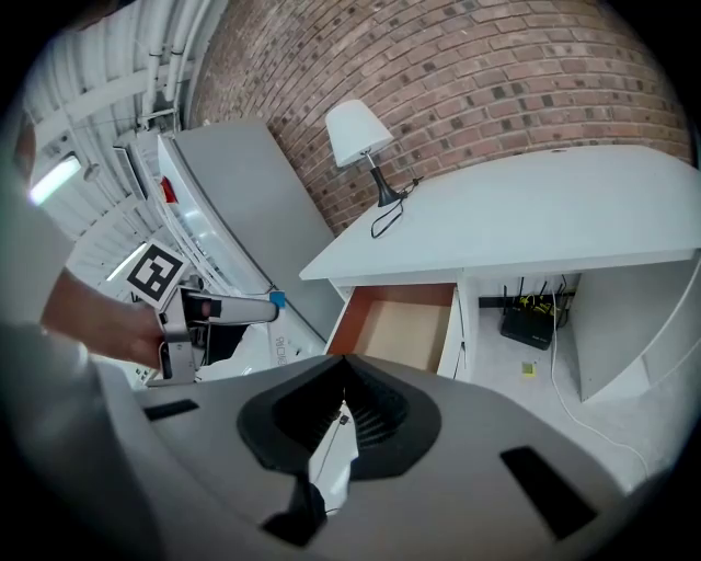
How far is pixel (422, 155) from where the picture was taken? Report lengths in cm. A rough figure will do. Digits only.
55
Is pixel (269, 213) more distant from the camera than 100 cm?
No.
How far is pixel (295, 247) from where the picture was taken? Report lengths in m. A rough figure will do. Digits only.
0.81
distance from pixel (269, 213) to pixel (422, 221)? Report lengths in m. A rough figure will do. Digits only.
0.70
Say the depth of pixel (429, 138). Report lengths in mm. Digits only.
496
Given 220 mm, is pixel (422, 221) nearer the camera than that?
No.
